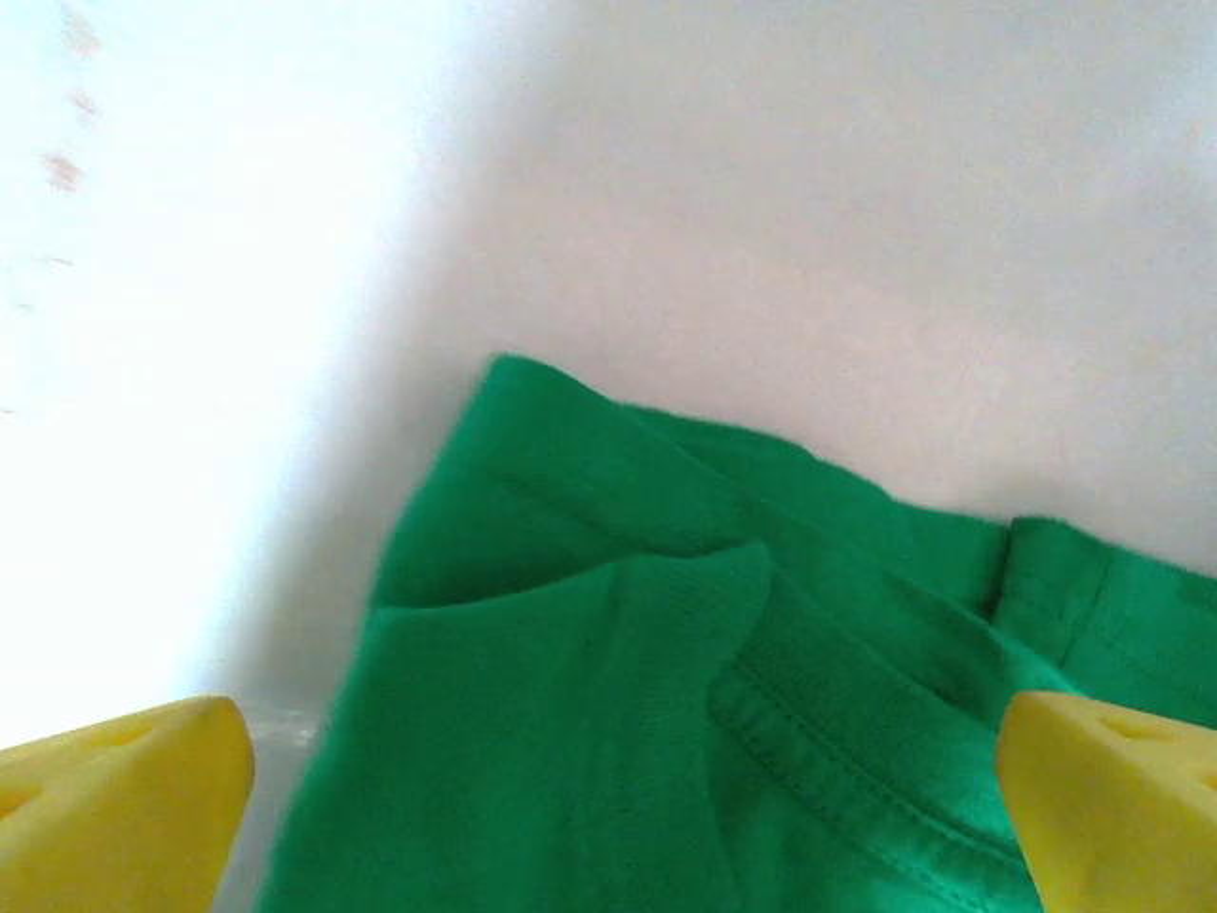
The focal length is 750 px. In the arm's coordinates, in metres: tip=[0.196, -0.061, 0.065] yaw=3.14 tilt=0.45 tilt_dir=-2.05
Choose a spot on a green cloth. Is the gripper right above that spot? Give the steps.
Green cloth: pixel (674, 670)
Spot straight below the gripper: (571, 638)
Error right in the picture ≈ 0.020 m
Error up in the picture ≈ -0.009 m
Picture right, in the arm's axes = (cos(yaw), sin(yaw)) = (cos(3.14), sin(3.14)) = (-1.000, 0.002)
Picture up, in the arm's axes = (-sin(yaw), cos(yaw)) = (-0.002, -1.000)
Move = error right · picture right + error up · picture up = 0.020 · (-1.000, 0.002) + (-0.009) · (-0.002, -1.000) = (-0.020, 0.009) m
Goal = tip + move = (0.196, -0.061) + (-0.020, 0.009) = (0.176, -0.052) m
Length of the move = √((-0.020)² + 0.009²) = 0.022 m
Lined up (within 0.02 m)? 0.022 ≥ 0.02, so no
